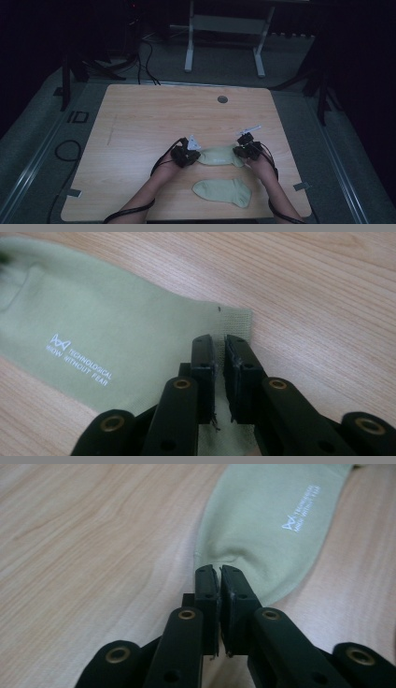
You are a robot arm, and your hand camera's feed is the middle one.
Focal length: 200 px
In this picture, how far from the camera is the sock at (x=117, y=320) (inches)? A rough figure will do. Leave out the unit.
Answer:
4
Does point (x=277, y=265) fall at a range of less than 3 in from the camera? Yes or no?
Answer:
no
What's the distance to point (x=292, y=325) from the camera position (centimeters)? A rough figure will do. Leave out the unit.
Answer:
12
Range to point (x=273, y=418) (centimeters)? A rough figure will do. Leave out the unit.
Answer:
6
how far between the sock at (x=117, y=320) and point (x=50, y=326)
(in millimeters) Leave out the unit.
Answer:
33
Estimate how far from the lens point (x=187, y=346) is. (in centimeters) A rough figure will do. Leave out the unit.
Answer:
10
